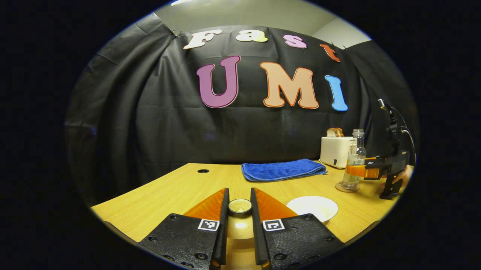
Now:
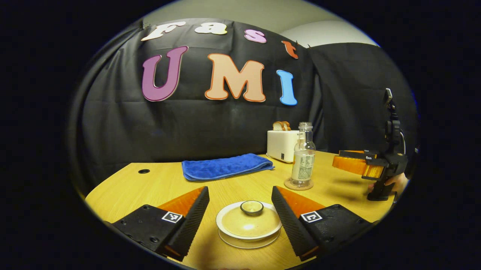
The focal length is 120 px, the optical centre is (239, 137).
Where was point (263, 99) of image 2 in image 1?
[316, 105]
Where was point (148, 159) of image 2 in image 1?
[206, 160]
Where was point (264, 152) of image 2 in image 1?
[318, 158]
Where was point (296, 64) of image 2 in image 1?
[340, 68]
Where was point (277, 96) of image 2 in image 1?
[329, 103]
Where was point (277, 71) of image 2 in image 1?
[325, 77]
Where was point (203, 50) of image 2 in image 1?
[253, 59]
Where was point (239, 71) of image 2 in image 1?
[292, 79]
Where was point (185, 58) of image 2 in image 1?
[240, 67]
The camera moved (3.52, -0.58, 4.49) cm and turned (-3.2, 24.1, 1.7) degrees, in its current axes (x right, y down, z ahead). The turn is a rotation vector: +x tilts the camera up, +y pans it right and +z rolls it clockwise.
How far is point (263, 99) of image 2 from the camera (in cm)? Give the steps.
Same point in image 1: (316, 105)
Lens distortion: too large to triangulate
Depth by eye ≈ 65.6 cm
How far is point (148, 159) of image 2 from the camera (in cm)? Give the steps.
Same point in image 1: (206, 160)
Lens distortion: too large to triangulate
Depth by eye ≈ 47.6 cm
